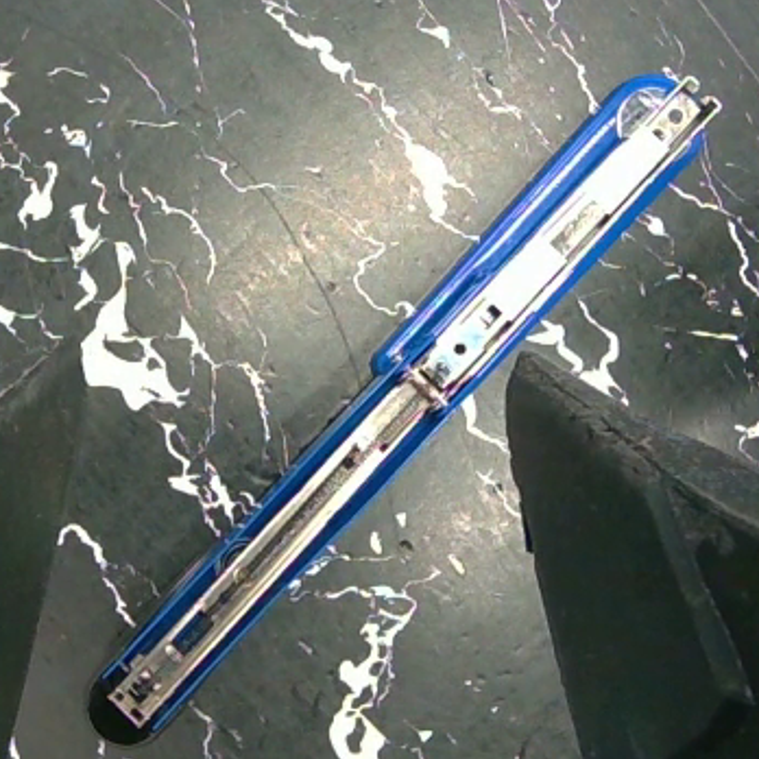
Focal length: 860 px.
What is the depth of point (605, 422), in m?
0.107
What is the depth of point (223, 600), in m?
0.257
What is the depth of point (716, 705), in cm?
7.3
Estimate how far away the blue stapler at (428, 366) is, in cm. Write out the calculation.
Actual size ~ 27.8 cm
Edge pixels: (95, 725), (689, 86)
Size in the image = sqrt((689 - 95)**2 + (725 - 86)**2) = 872 px
Depth = focal length * actual size / size in the image = 860 * 27.8 / 872 = 27.4 cm
